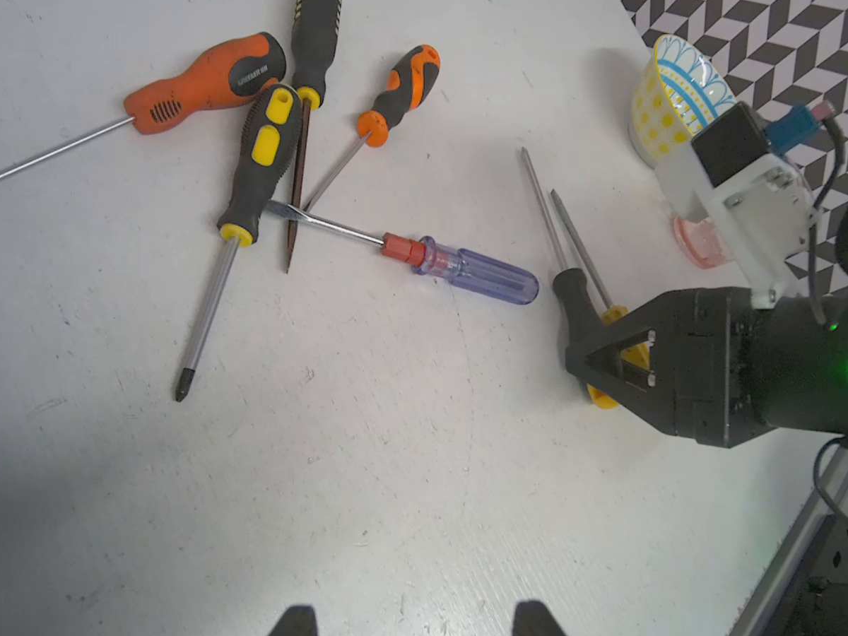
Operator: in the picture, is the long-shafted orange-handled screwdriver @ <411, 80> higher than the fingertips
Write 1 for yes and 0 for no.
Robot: 1
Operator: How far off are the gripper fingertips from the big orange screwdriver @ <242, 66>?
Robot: around 24.0 centimeters
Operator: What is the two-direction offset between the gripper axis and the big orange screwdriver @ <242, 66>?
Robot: left by 7.3 centimeters, up by 9.7 centimeters
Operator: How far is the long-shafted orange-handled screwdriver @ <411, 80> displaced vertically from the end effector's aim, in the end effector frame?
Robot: up by 9.1 centimeters
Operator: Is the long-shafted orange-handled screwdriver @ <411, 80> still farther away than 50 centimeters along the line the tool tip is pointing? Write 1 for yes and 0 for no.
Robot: 0
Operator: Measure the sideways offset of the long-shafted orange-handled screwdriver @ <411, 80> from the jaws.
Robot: right by 1.4 centimeters
